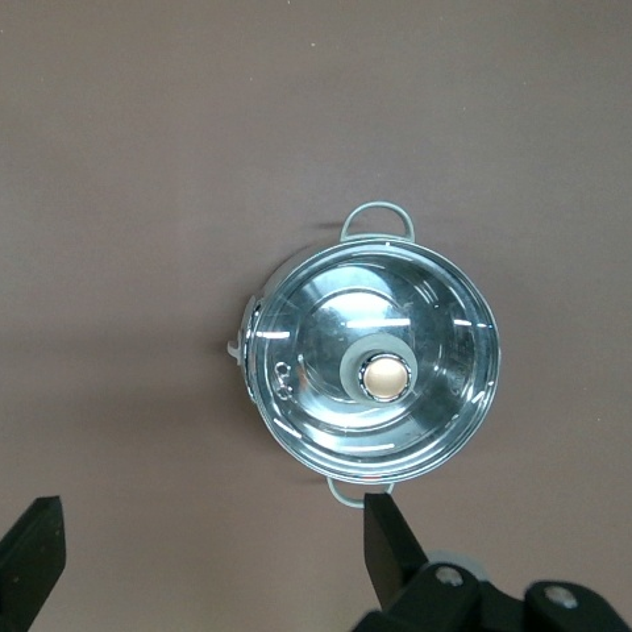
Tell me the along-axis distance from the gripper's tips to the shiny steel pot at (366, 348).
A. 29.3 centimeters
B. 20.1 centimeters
A.
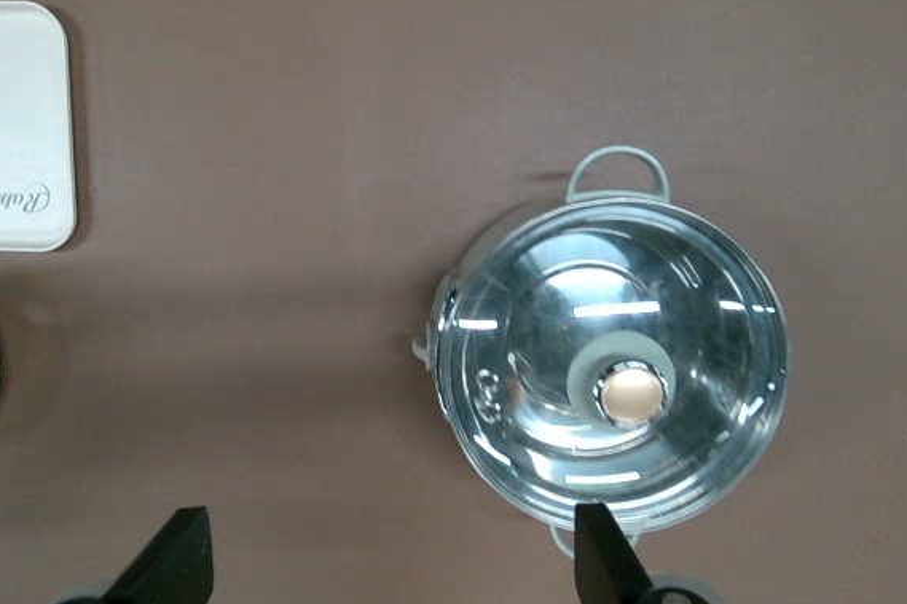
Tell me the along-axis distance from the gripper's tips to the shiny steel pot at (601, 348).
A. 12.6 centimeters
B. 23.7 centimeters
B.
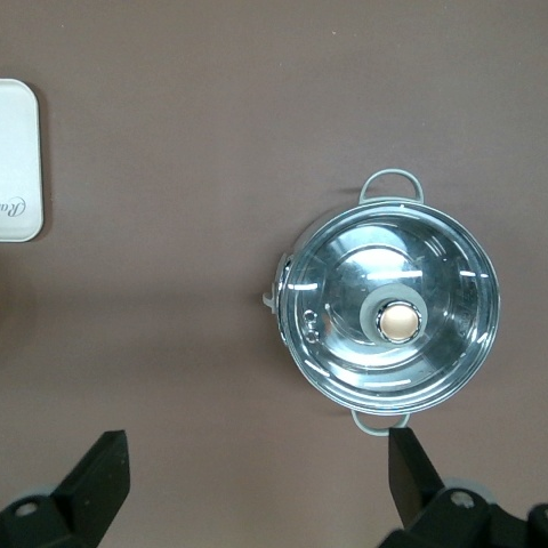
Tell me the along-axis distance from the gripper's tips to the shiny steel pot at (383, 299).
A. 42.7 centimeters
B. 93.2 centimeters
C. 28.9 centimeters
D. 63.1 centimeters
C.
